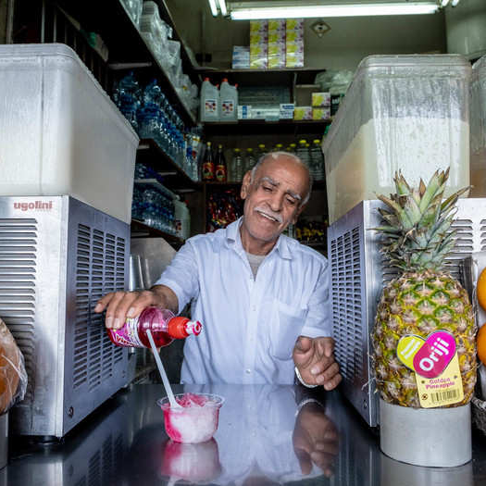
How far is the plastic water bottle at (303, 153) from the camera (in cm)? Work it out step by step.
Edge pixels: (305, 139), (307, 167)
Actual span ≈ 25.6 cm
Span in the image = √((307 - 305)² + (167 - 139)²) = 28 px
Focal length ≈ 440 px
Distance = focal length × actual span / span in the image = 440 × 25.6 / 28 = 402.3 cm
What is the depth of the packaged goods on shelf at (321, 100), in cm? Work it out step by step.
Edge pixels: (311, 99), (330, 99)
Actual span ≈ 17.0 cm
Span in the image = 330 - 311 = 19 px
Distance = focal length × actual span / span in the image = 440 × 17.0 / 19 = 393.7 cm
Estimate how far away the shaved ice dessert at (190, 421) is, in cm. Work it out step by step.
Edge pixels: (158, 403), (223, 403)
Actual span ≈ 12.0 cm
Span in the image = 223 - 158 = 65 px
Distance = focal length × actual span / span in the image = 440 × 12.0 / 65 = 81.2 cm
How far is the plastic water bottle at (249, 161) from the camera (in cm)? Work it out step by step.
Edge pixels: (251, 148), (244, 174)
Actual span ≈ 26.2 cm
Span in the image = √((251 - 244)² + (174 - 148)²) = 27 px
Distance = focal length × actual span / span in the image = 440 × 26.2 / 27 = 427.0 cm
